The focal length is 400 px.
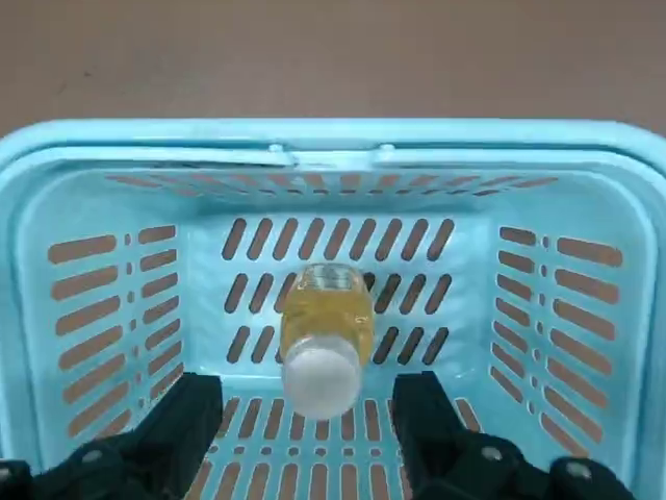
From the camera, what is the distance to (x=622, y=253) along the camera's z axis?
19.3 centimetres

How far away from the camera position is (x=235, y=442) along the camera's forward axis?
28.9cm

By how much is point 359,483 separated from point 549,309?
165 millimetres

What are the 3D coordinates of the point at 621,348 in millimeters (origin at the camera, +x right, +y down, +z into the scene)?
(141, 47, 197)

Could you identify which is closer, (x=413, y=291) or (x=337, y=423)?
(x=337, y=423)

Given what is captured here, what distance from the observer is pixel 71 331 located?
0.21 meters

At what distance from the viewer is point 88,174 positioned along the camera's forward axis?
0.586ft

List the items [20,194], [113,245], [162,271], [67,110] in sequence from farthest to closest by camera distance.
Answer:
[67,110], [162,271], [113,245], [20,194]

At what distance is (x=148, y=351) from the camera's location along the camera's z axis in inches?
11.39

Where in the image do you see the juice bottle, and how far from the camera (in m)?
[325,333], 0.213 m

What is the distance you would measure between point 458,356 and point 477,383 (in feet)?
0.09

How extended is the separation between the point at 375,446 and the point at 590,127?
24.0 cm

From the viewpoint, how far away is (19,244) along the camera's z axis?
0.585 ft

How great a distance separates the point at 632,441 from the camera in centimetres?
19.4

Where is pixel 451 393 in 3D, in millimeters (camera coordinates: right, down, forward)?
(100, 121, 349)

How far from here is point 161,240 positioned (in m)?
0.31

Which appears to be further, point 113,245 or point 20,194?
point 113,245

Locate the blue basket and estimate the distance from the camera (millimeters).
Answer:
[323, 135], 158 millimeters

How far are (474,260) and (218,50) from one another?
0.27 metres
